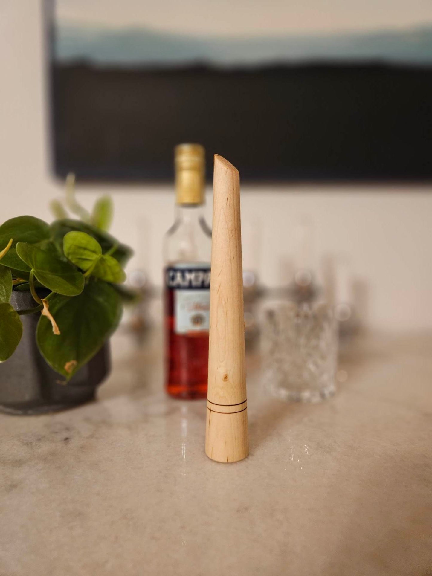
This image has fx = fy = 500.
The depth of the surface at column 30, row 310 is 436 mm.
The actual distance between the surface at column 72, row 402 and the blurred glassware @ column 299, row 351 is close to 247 mm.
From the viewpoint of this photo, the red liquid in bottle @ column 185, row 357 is 517 mm away.
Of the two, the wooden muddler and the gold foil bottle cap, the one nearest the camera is the wooden muddler.
